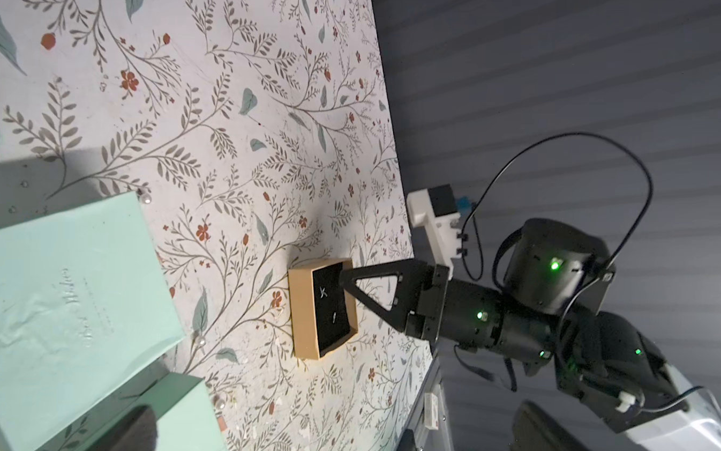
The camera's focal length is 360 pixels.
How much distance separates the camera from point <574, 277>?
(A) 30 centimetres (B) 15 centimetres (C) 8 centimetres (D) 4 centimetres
(A) 30 centimetres
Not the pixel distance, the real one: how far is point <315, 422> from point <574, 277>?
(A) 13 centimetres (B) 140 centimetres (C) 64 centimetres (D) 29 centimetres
(D) 29 centimetres
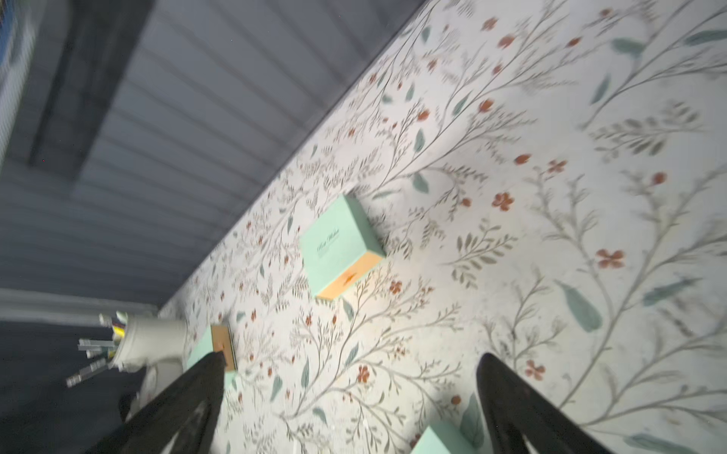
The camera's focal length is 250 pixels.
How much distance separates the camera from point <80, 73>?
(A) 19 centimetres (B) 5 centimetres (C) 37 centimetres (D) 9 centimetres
(C) 37 centimetres
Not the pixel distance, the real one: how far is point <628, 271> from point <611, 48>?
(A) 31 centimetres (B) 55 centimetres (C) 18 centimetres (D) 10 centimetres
(C) 18 centimetres
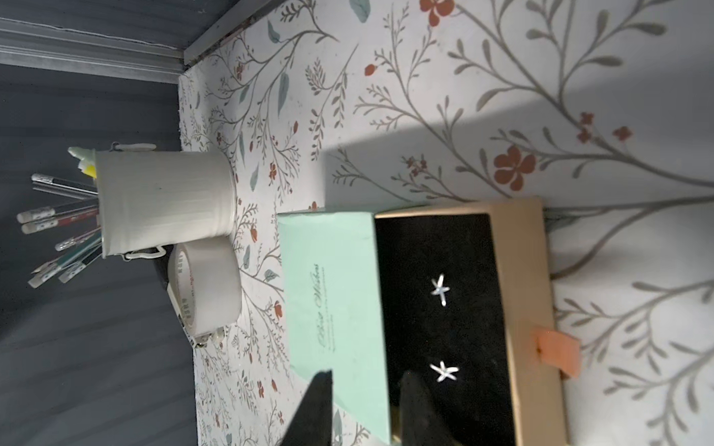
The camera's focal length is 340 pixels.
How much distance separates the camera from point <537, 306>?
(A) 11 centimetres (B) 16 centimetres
(A) 11 centimetres
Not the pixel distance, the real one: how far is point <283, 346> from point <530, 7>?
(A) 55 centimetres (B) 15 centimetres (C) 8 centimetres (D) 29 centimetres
(D) 29 centimetres
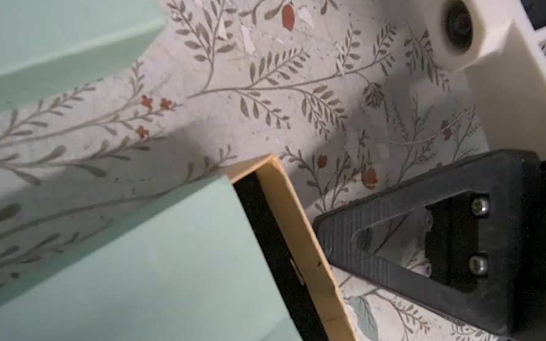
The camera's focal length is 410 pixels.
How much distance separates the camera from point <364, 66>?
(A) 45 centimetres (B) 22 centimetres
(B) 22 centimetres
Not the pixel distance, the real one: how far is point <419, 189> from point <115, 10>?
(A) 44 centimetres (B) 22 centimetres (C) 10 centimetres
(C) 10 centimetres
